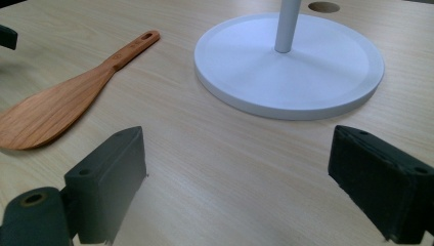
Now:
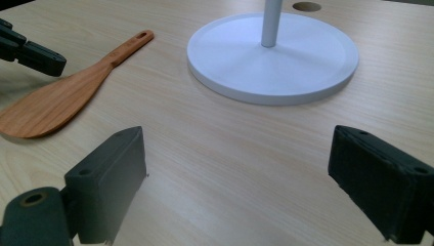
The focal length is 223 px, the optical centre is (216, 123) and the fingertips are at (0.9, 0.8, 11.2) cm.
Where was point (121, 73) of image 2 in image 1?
[124, 78]
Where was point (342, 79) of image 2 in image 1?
[365, 92]
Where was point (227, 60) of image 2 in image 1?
[237, 67]
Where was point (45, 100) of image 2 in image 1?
[42, 107]
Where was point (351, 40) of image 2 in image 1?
[375, 47]
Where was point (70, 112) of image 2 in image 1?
[67, 120]
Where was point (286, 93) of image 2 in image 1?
[301, 107]
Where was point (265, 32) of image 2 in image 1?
[280, 35]
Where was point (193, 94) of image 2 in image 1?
[200, 104]
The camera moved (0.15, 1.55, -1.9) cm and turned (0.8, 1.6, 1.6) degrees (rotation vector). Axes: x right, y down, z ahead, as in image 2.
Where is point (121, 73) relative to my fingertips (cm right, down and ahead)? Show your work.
Same point in image 1: (124, 78)
Lens distortion: small
With the camera's turn undone = (124, 78) rotated by (-0.8, -1.6, -1.6) degrees = (116, 83)
Parallax in y = 83 - 73 = 10 px
Pixels from centre = 83 - 123 = -40 px
Depth = (focal length * move down - pixels from centre * move ahead) / parallax = (223 * 1.55 - (-40) * (-1.9)) / 10 = (345.65 - 76) / 10 = 269.65 / 10 = 27.0 cm
Right of the camera = (x - centre x) * depth / focal length = (121 - 216) * 27.0 / 223 = -11.5 cm
Down from the camera = (y - centre y) * depth / focal length = (73 - 123) * 27.0 / 223 = -6.1 cm
From the fingertips = (right, down, depth) - fingertips = (-11.5, -6.1, 27.0) - (0.9, 0.8, 11.2) = (-12.4, -6.9, 15.8) cm
Between the fingers? no
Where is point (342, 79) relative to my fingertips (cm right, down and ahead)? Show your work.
Same point in image 1: (365, 92)
Lens distortion: small
With the camera's turn undone = (365, 92) rotated by (-0.8, -1.6, -1.6) degrees = (355, 92)
Parallax in x = 355 - 342 = 13 px
Pixels from centre = 355 - 216 = 139 px
Depth = (focal length * move right - pixels from centre * move ahead) / parallax = (223 * 0.15 - 139 * (-1.9)) / 13 = (33.45 - (-264.1)) / 13 = 297.55 / 13 = 22.9 cm
Right of the camera ~ 13.1 cm
Down from the camera ~ -4.6 cm
From the fingertips = (right, down, depth) - fingertips = (13.1, -4.6, 22.9) - (0.9, 0.8, 11.2) = (12.2, -5.4, 11.7) cm
Between the fingers? no
